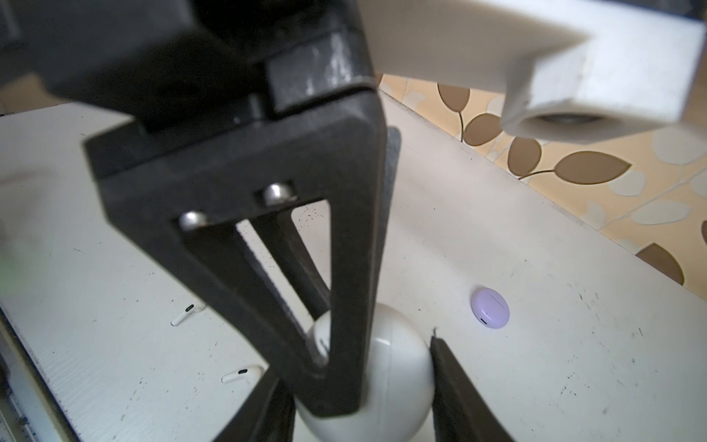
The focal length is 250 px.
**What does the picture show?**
A black gripper holds a smooth white object over a white surface with a small purple case and two white earbud-like items, beside a leaf-patterned surface.

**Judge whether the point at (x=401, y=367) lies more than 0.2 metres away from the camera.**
Nope

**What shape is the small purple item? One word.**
Oval

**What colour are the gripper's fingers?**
Black

